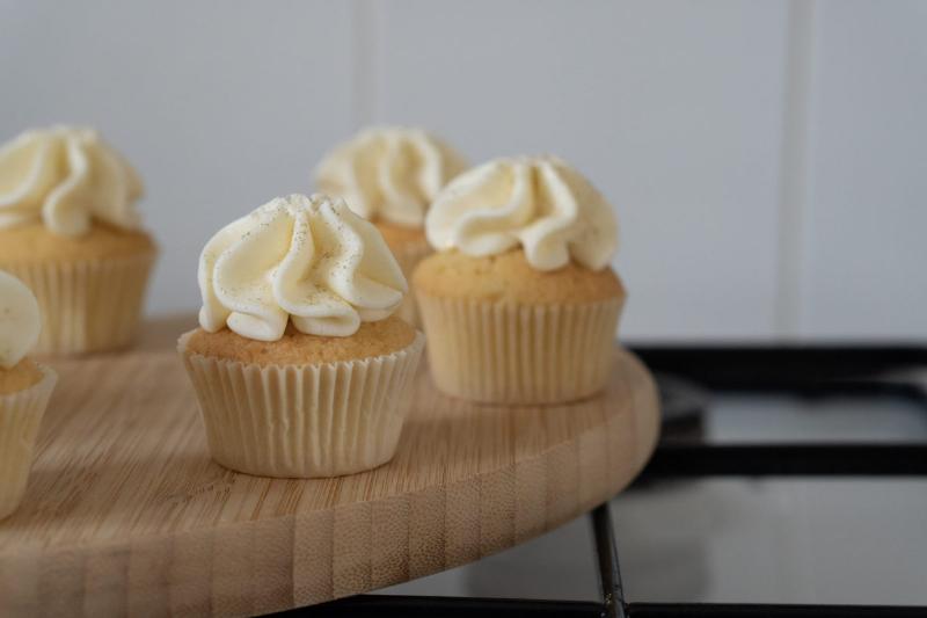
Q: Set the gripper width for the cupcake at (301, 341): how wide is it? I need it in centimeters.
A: roughly 6.8cm
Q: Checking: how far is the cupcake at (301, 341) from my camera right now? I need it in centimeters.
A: roughly 52.8cm
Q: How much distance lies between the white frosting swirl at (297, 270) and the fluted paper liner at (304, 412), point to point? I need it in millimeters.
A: roughly 40mm
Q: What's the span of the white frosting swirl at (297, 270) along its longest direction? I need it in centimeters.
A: roughly 5.6cm
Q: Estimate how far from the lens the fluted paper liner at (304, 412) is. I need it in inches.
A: roughly 20.9in
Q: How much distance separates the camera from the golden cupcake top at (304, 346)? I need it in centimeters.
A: roughly 52.7cm
